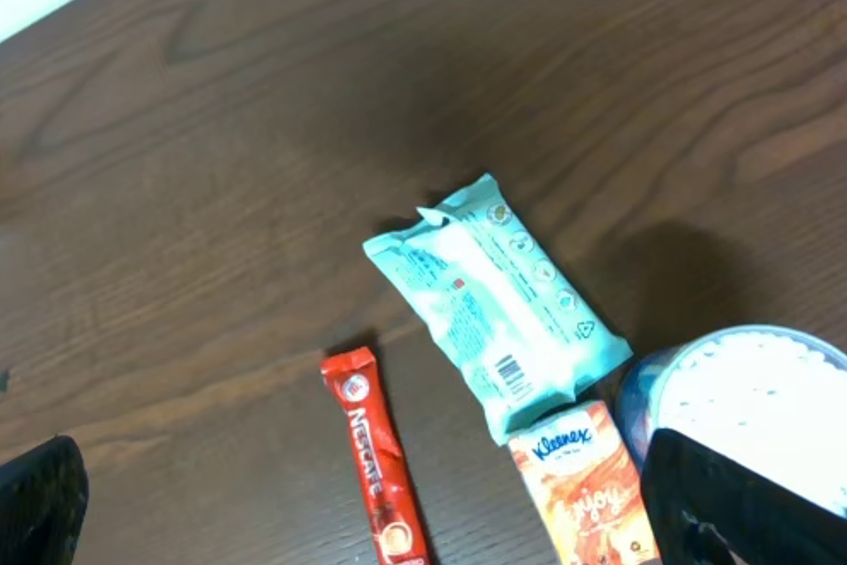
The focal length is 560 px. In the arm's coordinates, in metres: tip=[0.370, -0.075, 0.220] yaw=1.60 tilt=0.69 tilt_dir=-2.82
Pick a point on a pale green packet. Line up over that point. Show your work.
Pale green packet: pixel (531, 349)
Going straight down, the gripper lands at: (450, 431)
Offset right in the picture ≈ 0.045 m
Offset up in the picture ≈ 0.044 m
Picture right, in the arm's axes = (cos(yaw), sin(yaw)) = (cos(1.60), sin(1.60)) = (-0.029, 1.000)
Picture up, in the arm's axes = (-sin(yaw), cos(yaw)) = (-1.000, -0.029)
Move = offset right · picture right + offset up · picture up = 0.045 · (-0.029, 1.000) + 0.044 · (-1.000, -0.029) = (-0.045, 0.044) m
Target = tip + move = (0.370, -0.075) + (-0.045, 0.044) = (0.325, -0.031) m
Length of the move = √((-0.045)² + 0.044²) = 0.063 m
Lined up before the move (within 0.02 m)? 0.063 ≥ 0.02, so no
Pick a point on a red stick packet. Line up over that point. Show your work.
Red stick packet: pixel (349, 369)
Going straight down, the gripper lands at: (450, 431)
Offset right in the picture ≈ -0.057 m
Offset up in the picture ≈ 0.035 m
Picture right, in the arm's axes = (cos(yaw), sin(yaw)) = (cos(1.60), sin(1.60)) = (-0.029, 1.000)
Picture up, in the arm's axes = (-sin(yaw), cos(yaw)) = (-1.000, -0.029)
Move = offset right · picture right + offset up · picture up = -0.057 · (-0.029, 1.000) + 0.035 · (-1.000, -0.029) = (-0.033, -0.058) m
Target = tip + move = (0.370, -0.075) + (-0.033, -0.058) = (0.337, -0.133) m
Length of the move = √((-0.033)² + (-0.058)²) = 0.067 m
Lined up before the move (within 0.02 m)? 0.067 ≥ 0.02, so no
